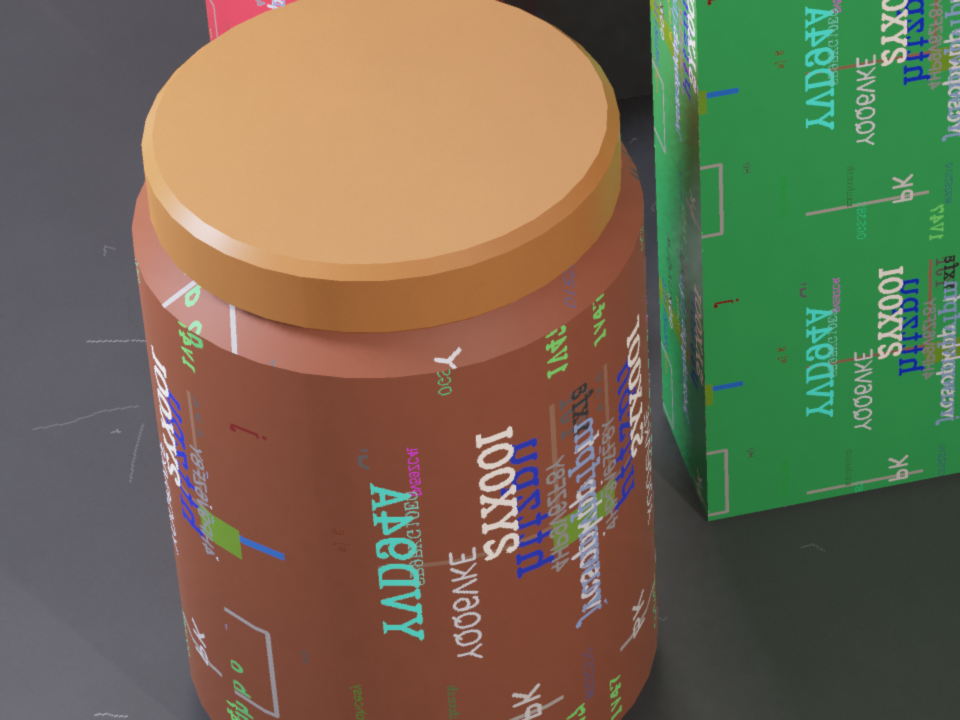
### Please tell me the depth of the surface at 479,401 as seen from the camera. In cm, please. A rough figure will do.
72 centimetres

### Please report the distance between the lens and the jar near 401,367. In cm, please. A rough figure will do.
71 centimetres

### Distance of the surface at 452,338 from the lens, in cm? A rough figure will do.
71 centimetres

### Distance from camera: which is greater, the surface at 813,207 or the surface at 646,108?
The surface at 646,108

